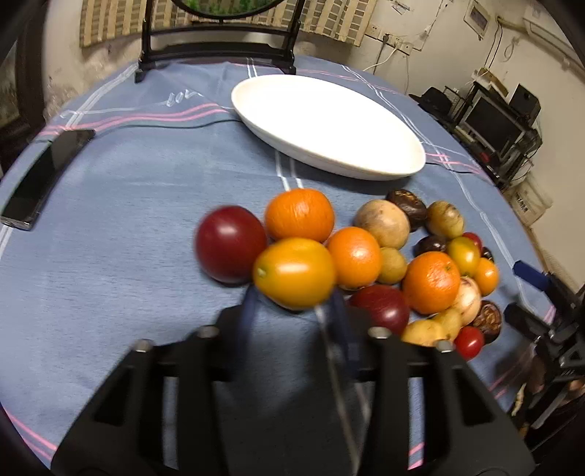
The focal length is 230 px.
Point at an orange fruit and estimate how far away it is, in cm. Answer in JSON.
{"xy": [299, 212], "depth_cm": 12.5}
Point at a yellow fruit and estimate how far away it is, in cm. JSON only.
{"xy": [293, 271], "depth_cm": 10.1}
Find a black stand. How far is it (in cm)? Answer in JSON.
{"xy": [281, 56], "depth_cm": 42.4}
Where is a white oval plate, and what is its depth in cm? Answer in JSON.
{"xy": [324, 124], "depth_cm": 27.0}
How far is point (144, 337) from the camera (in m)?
0.093
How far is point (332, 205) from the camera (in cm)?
18.7
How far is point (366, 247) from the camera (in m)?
0.127
